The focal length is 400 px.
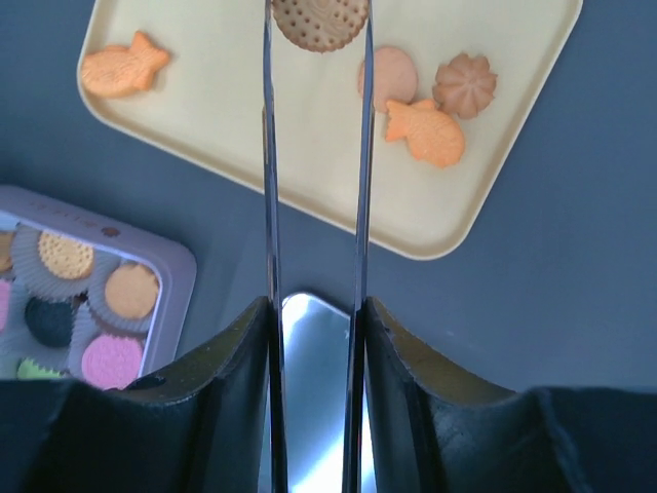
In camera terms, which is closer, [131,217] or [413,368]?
[413,368]

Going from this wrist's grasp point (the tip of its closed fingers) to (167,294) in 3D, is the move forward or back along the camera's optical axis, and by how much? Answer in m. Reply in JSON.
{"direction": "forward", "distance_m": 0.131}

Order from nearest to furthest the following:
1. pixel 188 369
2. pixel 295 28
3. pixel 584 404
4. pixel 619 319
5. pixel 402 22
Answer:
1. pixel 584 404
2. pixel 188 369
3. pixel 295 28
4. pixel 402 22
5. pixel 619 319

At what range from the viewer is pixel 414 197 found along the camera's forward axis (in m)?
0.299

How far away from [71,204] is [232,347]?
0.301 m

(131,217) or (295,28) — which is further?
(131,217)

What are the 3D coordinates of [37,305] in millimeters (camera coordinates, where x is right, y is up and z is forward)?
(-231, -44, 315)

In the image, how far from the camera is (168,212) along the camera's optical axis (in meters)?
0.317

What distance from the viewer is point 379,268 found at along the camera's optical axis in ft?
1.026

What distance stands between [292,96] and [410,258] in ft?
0.487

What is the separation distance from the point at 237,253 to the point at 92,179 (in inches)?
5.10

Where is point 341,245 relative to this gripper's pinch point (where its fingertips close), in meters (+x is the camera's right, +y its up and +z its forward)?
(0.014, 0.023, 0.163)

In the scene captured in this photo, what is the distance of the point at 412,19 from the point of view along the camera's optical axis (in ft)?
0.909

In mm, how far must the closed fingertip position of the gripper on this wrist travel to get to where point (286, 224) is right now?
170

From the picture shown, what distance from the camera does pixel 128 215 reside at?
32.1cm

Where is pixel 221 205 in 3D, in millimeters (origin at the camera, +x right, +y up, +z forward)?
(-83, 34, 313)

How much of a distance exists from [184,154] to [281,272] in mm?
117

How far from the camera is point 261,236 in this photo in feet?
1.035

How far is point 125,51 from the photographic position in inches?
11.20

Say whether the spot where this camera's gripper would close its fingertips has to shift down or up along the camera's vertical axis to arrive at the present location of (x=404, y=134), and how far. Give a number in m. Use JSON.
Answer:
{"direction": "up", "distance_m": 0.101}

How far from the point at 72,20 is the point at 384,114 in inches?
9.55

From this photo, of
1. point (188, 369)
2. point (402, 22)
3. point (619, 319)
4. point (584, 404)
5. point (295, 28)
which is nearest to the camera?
point (584, 404)

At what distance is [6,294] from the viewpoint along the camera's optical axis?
1.005 feet

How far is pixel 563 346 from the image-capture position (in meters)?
0.313

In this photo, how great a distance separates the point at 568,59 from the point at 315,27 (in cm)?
20.8

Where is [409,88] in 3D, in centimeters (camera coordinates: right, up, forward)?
(5.6, 11.2, 28.0)

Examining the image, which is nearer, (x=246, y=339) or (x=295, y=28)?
(x=246, y=339)
